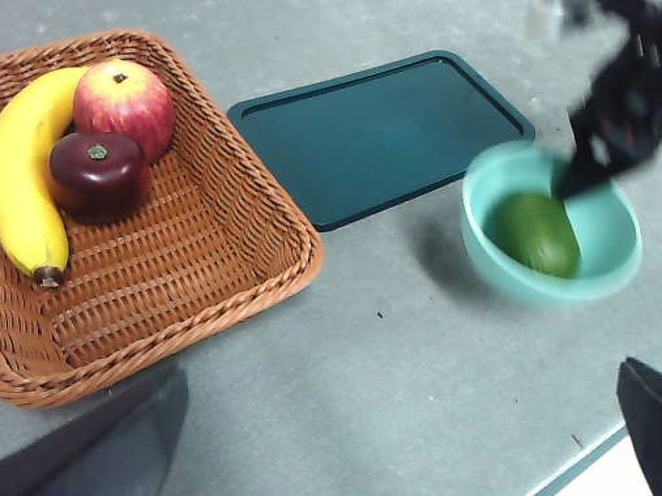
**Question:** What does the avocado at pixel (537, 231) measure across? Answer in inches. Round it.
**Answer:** 2 inches

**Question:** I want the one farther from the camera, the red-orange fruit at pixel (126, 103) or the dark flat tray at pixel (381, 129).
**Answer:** The dark flat tray

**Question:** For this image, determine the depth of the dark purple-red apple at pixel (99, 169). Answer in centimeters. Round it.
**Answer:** 39 centimeters

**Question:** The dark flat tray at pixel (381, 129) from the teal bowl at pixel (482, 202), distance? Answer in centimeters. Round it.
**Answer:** 17 centimeters

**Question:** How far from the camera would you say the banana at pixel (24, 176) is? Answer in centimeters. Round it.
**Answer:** 39 centimeters

